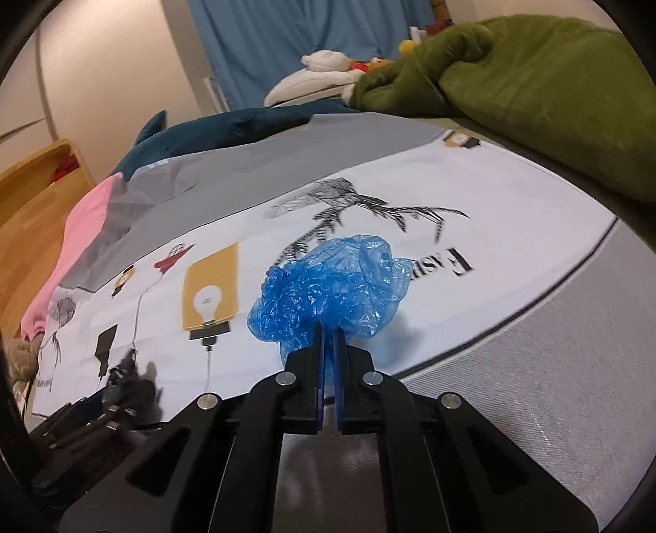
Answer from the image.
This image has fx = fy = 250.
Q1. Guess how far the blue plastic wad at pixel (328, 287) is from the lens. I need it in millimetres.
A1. 124 mm

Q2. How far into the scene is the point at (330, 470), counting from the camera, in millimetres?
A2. 95 mm

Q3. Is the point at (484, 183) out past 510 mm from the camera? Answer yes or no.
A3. no

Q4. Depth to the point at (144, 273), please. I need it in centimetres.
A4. 30.8 cm

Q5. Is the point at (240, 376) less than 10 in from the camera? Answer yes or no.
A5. yes

